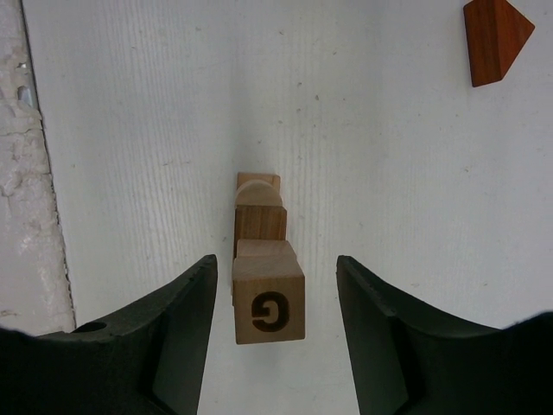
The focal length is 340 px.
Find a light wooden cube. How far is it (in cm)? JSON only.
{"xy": [268, 283], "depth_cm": 13.7}
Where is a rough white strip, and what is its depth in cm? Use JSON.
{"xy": [35, 296], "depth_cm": 23.5}
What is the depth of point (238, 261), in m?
0.16
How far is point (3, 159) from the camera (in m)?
0.21
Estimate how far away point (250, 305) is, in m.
0.14
